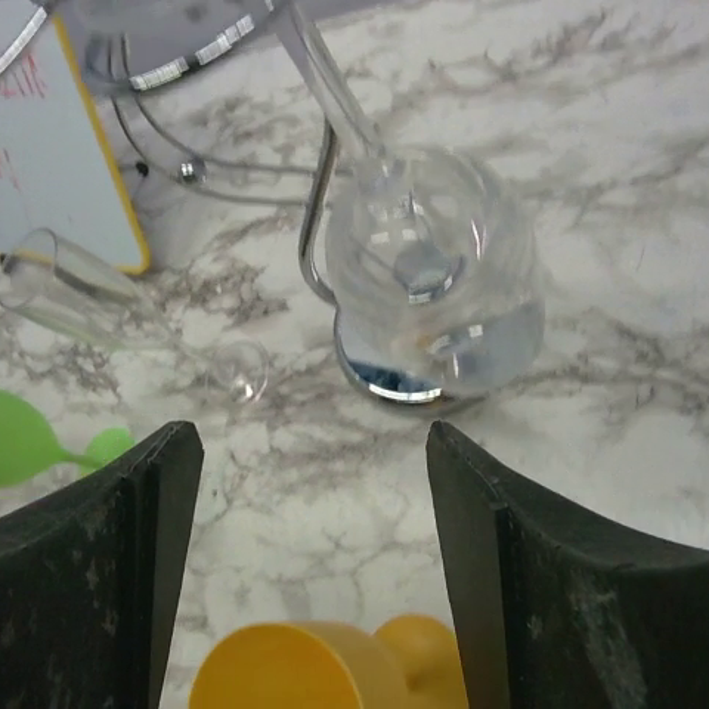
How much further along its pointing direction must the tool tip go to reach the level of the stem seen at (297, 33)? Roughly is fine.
Approx. 16 centimeters.

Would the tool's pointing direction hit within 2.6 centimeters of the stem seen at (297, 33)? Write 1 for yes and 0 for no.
0

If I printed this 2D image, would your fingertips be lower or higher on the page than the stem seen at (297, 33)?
Lower.

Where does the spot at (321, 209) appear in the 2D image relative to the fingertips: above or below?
Above.

